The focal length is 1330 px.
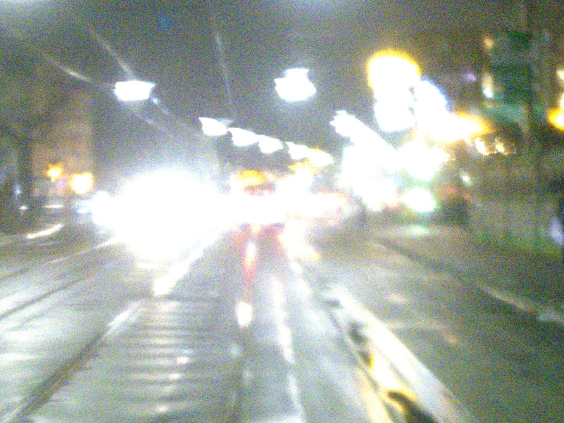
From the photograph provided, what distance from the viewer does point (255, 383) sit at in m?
10.9

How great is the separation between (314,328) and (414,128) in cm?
5232

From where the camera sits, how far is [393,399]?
33.7 ft

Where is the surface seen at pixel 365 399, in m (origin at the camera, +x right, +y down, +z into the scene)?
(0.65, 1.45, 10.32)

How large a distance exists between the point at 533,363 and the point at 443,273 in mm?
15423

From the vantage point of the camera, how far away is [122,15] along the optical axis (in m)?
35.1

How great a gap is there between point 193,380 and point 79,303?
324 inches

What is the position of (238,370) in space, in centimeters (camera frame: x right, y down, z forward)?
(-40, 142, 1194)

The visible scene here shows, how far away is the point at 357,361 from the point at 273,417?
3511 millimetres

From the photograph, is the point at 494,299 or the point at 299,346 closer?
the point at 299,346

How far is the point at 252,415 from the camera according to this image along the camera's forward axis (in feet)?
31.0

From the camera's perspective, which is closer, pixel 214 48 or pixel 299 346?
pixel 299 346

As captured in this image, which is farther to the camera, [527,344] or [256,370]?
[527,344]

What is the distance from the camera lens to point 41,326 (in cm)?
1583

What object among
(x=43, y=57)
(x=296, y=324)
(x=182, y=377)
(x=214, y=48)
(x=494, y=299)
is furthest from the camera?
(x=43, y=57)

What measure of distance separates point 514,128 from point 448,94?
86.5 ft

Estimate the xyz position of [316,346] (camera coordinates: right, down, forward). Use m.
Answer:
(0.37, 1.43, 14.14)

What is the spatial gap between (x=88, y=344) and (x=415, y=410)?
5461 mm

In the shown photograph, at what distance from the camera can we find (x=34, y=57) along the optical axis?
54677 mm

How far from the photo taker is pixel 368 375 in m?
11.9

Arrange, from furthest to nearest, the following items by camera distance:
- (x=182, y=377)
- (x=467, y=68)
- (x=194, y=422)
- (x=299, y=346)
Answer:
(x=467, y=68), (x=299, y=346), (x=182, y=377), (x=194, y=422)

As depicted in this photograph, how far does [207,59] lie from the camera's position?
35339mm

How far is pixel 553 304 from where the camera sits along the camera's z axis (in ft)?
61.7
